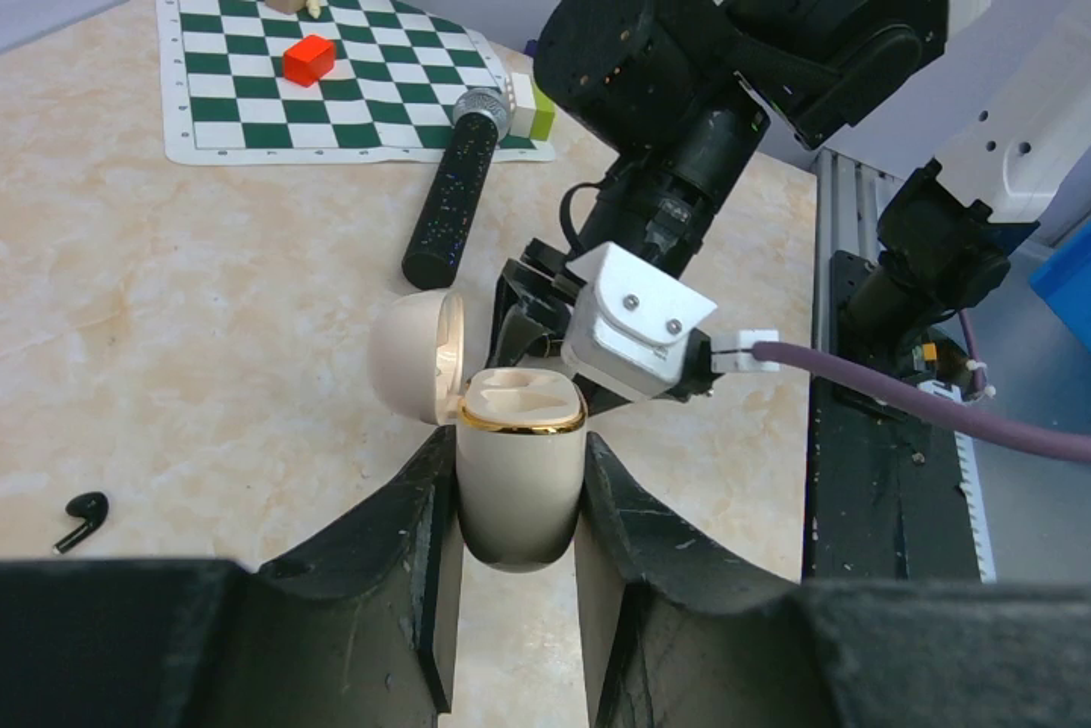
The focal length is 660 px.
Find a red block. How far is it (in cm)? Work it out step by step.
Pixel: (311, 56)
Opposite edges: (285, 76), (333, 44)
Span in pixels = √((333 - 285)² + (76 - 44)²) = 58 px
Real span ≈ 5.4 cm
Distance = focal length × real span / span in pixels = 660 × 5.4 / 58 = 61.4 cm
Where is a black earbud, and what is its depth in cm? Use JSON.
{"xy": [88, 507], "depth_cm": 31.7}
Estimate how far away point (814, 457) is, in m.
0.465
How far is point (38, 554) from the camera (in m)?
0.307
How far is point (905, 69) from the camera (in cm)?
26.9
